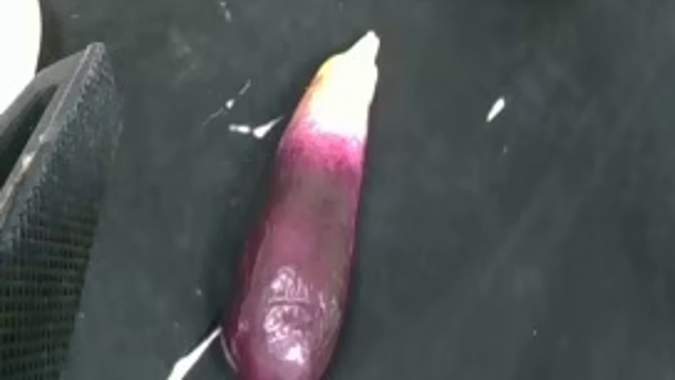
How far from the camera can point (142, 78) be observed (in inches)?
12.66

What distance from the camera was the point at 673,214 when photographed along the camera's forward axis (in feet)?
1.426

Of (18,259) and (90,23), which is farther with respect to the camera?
(90,23)

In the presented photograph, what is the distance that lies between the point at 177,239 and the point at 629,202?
0.792ft

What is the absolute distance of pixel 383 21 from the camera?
387 millimetres

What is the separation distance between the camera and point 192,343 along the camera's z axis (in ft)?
0.985

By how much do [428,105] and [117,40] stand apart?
14.7 centimetres

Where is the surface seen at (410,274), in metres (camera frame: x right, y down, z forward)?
(0.031, 0.035, 0.349)

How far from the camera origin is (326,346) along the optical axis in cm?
29.0

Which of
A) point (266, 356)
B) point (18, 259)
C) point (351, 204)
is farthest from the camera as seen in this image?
point (351, 204)

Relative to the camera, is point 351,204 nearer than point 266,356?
No

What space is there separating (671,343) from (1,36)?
33.6 cm

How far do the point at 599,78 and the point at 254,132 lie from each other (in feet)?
0.700

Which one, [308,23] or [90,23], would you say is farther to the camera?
[308,23]

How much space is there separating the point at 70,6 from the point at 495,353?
0.230 metres

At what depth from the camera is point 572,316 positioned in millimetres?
382

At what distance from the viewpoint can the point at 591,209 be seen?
1.343ft

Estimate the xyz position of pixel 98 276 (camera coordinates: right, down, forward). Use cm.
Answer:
(-8.5, 3.0, 29.3)

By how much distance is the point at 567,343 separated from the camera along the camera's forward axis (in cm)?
37.6

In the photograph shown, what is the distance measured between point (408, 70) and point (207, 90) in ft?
0.338

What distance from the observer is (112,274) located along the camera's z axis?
0.966 ft

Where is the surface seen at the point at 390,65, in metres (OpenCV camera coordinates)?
(0.026, -0.060, 0.379)

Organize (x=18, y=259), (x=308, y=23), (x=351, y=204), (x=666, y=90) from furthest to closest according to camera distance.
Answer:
(x=666, y=90) > (x=308, y=23) > (x=351, y=204) > (x=18, y=259)
